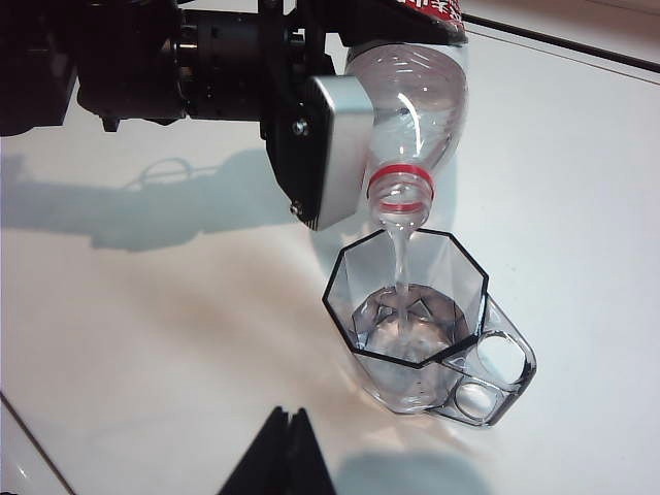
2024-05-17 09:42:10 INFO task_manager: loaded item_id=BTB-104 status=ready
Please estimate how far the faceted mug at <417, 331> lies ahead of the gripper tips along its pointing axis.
18.2 cm
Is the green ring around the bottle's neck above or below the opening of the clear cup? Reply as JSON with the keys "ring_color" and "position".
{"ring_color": "red, not green", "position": "above"}
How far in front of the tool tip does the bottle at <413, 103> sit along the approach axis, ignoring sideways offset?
15.4 cm
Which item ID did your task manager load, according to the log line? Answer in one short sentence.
The loaded item ID is BTB-104.
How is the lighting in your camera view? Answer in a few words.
Bright, with visible shadows.
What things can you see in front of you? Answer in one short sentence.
I can see a black robot arm with a gripper, a clear plastic bottle pouring liquid, a clear faceted mug with a dark rim, and a white surface.
